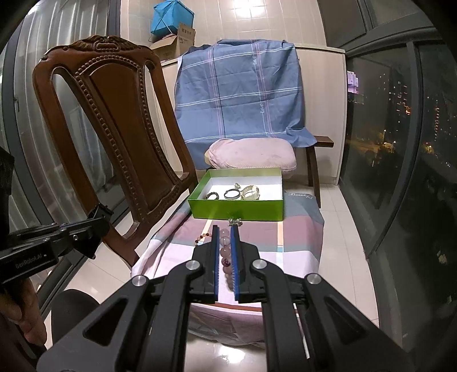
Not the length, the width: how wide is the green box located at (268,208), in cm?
31

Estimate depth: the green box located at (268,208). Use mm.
460

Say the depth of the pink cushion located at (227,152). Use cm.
78

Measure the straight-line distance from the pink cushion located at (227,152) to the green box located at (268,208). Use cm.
40

